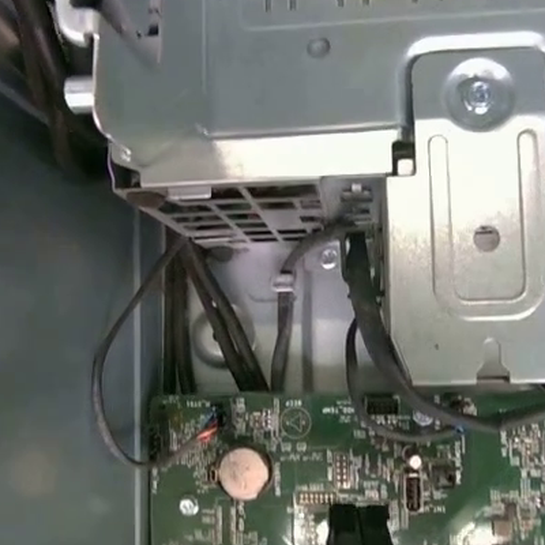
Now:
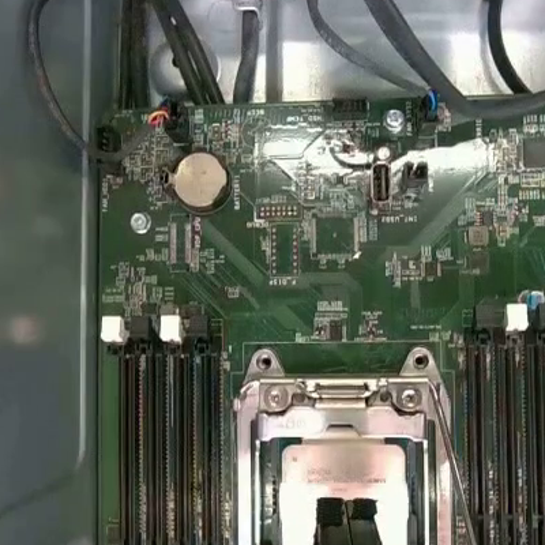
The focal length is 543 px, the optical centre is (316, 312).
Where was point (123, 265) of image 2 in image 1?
[173, 544]
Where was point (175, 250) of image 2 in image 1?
[220, 531]
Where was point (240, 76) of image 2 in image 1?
[277, 351]
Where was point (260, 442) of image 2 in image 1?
out of view
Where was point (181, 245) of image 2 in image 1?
[227, 528]
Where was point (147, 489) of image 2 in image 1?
out of view
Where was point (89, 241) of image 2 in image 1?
[141, 526]
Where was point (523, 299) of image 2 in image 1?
out of view
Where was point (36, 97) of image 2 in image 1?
[98, 440]
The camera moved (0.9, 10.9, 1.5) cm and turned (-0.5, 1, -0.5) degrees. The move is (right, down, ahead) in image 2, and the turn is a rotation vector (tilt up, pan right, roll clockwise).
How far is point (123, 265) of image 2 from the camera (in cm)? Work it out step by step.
In image 1: (173, 544)
Lens distortion: small
Without the rotation = (173, 544) rotated by (0.5, -1, 0.5) degrees = (161, 538)
Disparity in y = 538 - 265 = 273 px
Pixels from centre = 538 - 312 = 226 px
Depth = (focal length * move down - pixels from centre * move ahead) / disparity = (543 * 10.9 - 226 * 1.5) / 273 = (5918.7 - 339) / 273 = 5579.7 / 273 = 20.4 cm
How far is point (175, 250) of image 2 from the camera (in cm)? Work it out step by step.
In image 1: (220, 531)
Lens distortion: small
Without the rotation = (220, 531) rotated by (0.5, -1, 0.5) degrees = (209, 525)
Disparity in y = 525 - 250 = 275 px
Pixels from centre = 525 - 312 = 213 px
Depth = (focal length * move down - pixels from centre * move ahead) / disparity = (543 * 10.9 - 213 * 1.5) / 275 = (5918.7 - 319.5) / 275 = 5599.2 / 275 = 20.4 cm
